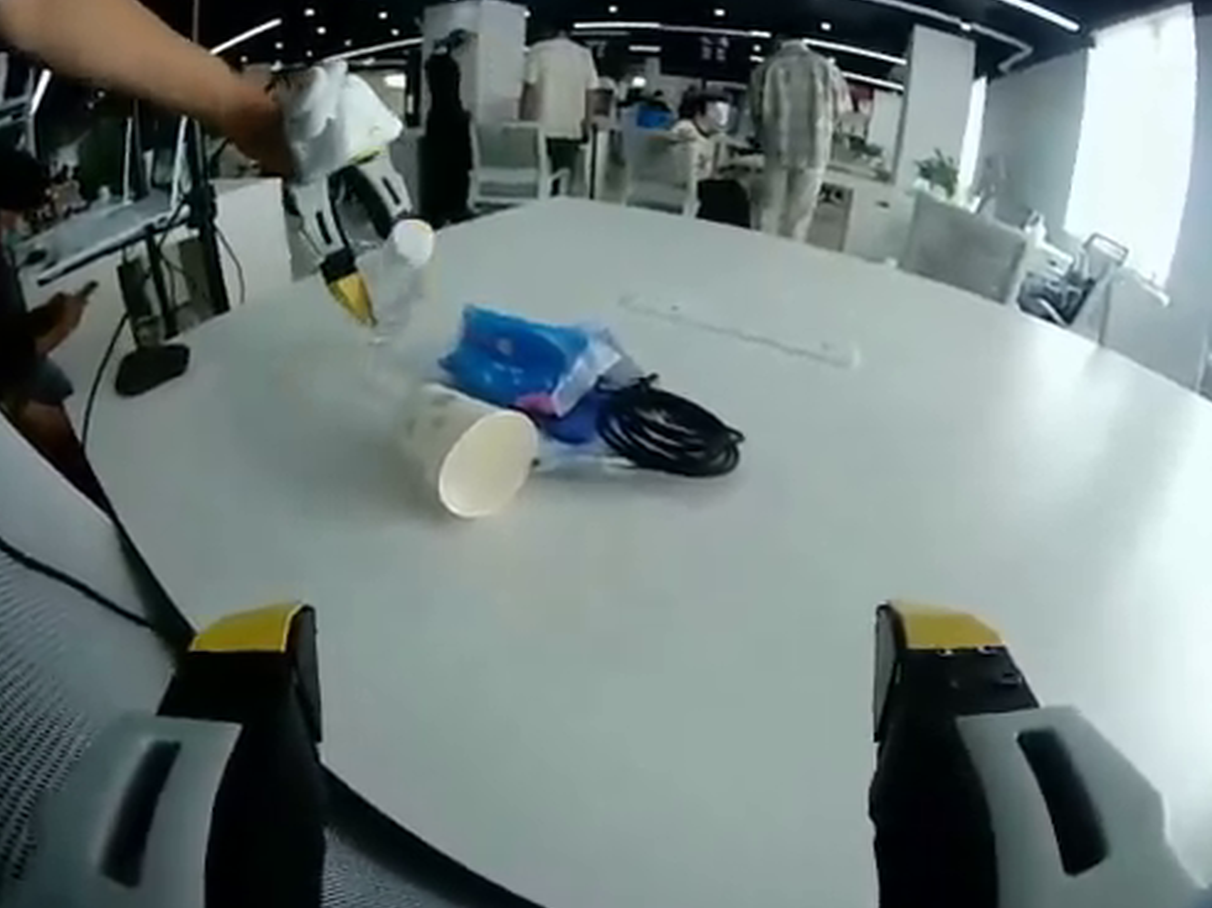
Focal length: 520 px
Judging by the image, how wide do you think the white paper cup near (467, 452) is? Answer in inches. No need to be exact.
3 inches
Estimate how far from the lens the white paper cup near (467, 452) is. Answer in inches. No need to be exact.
12 inches
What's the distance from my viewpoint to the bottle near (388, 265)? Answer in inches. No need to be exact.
14 inches
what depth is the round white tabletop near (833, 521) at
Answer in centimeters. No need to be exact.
33 centimeters
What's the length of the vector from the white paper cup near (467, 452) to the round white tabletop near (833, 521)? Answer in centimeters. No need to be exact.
25 centimeters
